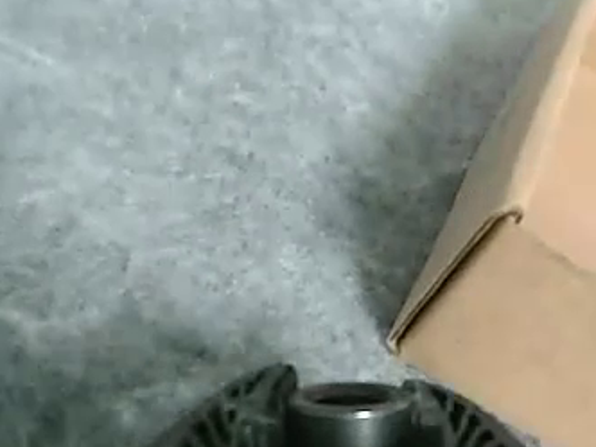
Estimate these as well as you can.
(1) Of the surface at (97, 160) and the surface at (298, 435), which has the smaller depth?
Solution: surface at (298, 435)
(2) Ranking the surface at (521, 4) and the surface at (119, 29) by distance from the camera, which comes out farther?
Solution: surface at (521, 4)
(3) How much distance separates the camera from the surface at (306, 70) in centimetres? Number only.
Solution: 22.2
